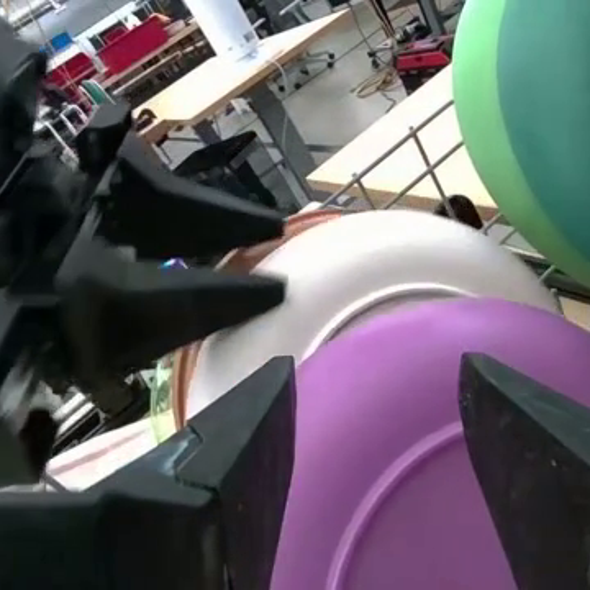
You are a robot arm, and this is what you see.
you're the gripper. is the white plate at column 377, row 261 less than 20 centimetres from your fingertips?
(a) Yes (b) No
(a)
